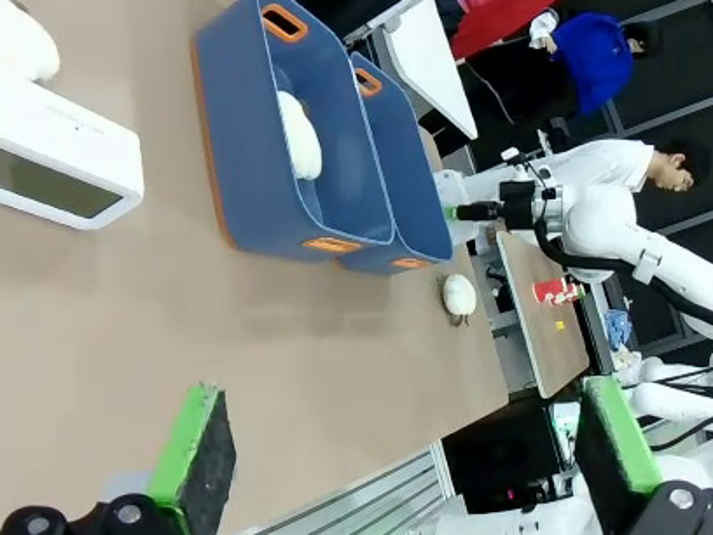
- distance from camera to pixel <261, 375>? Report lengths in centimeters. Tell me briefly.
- In this image, the depth of pixel <261, 375> is roughly 57.6 cm.
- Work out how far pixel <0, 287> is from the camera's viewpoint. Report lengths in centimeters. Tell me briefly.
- The distance between the lens and pixel <0, 287> is 36.2 cm.
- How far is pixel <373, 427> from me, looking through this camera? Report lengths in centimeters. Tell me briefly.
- Along the camera's viewing axis, pixel <373, 427> is 72.2 cm out.
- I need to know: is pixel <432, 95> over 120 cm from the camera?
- Yes
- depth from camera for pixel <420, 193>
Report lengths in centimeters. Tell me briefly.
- The z-distance from the camera to pixel <420, 193> is 91.5 cm.
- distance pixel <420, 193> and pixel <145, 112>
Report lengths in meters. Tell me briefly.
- Taking depth into account, pixel <420, 193> and pixel <145, 112> are 0.475 m apart.
